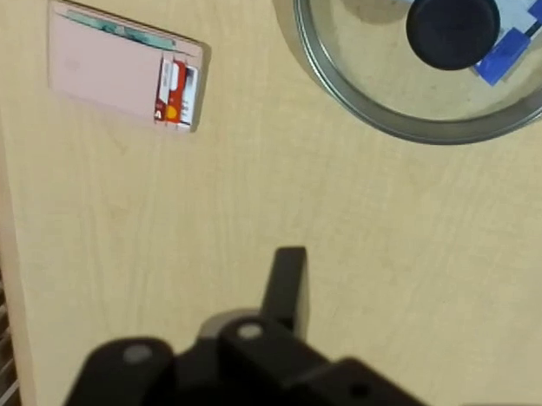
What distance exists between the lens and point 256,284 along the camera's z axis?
1.990 ft

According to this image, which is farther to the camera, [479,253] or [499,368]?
[499,368]

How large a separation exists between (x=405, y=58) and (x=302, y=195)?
0.485ft

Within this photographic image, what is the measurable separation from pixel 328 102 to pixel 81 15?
188 millimetres

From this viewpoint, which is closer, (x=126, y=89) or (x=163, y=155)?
(x=126, y=89)

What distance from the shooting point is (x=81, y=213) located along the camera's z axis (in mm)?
603

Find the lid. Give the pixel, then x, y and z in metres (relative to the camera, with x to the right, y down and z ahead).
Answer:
[453,24], at (0.105, -0.103, 0.357)

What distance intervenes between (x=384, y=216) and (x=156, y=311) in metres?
0.259

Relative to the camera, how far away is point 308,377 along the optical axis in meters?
0.094

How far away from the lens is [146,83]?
49.9 cm

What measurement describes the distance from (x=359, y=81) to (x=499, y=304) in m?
0.249

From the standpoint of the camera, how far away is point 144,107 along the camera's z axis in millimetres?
512

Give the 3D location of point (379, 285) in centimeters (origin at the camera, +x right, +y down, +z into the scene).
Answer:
(9.9, 7.6, 57.6)

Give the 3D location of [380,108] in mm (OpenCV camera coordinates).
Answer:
(83, -73, 479)

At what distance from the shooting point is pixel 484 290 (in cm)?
55.5

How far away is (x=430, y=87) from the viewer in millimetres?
463

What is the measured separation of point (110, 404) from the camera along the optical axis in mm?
98

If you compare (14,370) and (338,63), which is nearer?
(338,63)
